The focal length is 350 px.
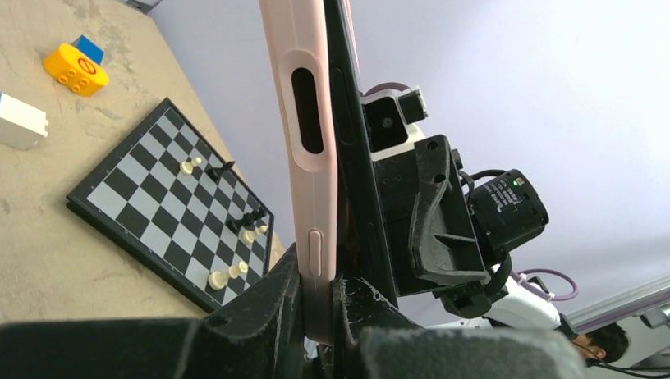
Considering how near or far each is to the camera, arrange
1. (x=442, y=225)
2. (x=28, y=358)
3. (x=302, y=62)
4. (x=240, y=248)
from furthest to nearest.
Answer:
(x=240, y=248) → (x=442, y=225) → (x=302, y=62) → (x=28, y=358)

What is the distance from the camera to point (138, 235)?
1.356 ft

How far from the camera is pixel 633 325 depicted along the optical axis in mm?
726

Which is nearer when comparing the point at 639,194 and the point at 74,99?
the point at 74,99

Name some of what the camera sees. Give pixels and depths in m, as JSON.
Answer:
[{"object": "phone case", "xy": [309, 158], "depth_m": 0.087}, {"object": "black-and-pale-grey chequered chessboard", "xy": [170, 203], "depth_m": 0.491}, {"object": "yellow brick", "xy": [75, 70], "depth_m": 0.445}, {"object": "mottled tan table", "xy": [35, 241], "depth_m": 0.329}]

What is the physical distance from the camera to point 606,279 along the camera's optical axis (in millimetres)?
703

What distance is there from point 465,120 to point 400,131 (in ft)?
1.632

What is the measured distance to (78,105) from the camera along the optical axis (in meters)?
0.458

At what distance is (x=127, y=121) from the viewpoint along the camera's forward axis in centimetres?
52.8

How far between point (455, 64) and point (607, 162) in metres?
0.355

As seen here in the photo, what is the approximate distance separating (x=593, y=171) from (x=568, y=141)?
0.077 metres

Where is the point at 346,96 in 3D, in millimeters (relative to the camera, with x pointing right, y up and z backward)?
(3, 27, -102)

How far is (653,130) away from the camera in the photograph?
2.178 feet

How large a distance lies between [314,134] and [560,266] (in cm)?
80.9

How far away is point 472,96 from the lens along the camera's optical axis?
0.711m

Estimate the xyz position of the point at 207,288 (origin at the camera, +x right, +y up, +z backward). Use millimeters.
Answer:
(-172, -133, -473)

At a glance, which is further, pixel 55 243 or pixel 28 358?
pixel 55 243

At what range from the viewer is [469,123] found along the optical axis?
2.357 feet
